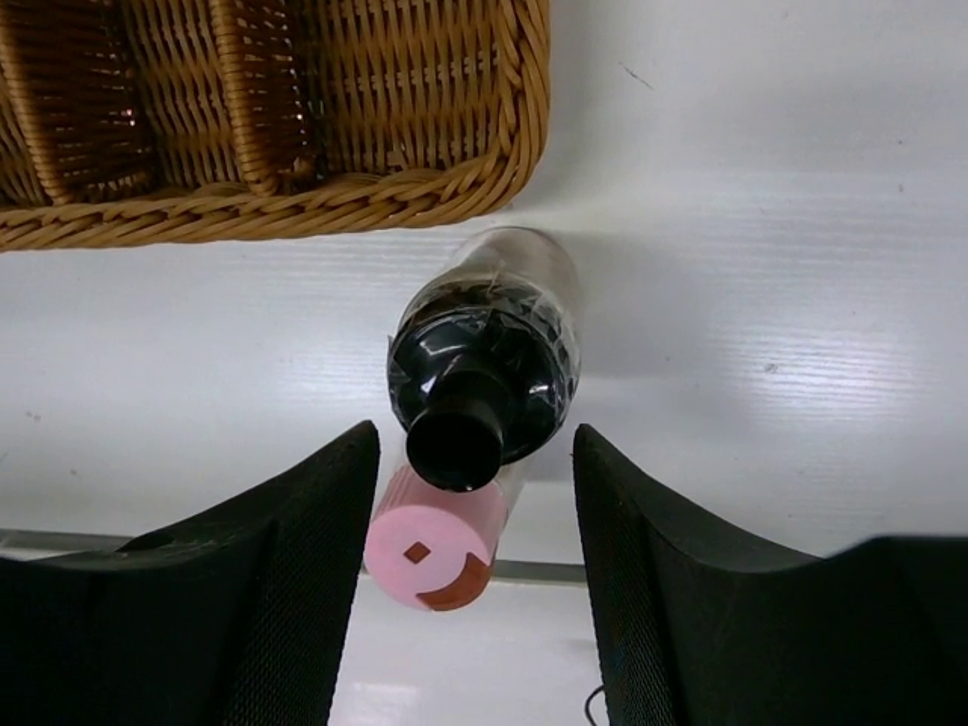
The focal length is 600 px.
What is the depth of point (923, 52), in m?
0.221
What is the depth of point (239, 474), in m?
0.338
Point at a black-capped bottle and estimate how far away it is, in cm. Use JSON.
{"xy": [486, 356], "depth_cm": 16.4}
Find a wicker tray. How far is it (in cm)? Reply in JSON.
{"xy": [162, 120], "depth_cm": 26.1}
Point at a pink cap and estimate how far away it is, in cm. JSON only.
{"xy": [431, 540], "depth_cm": 20.3}
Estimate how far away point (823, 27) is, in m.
0.222
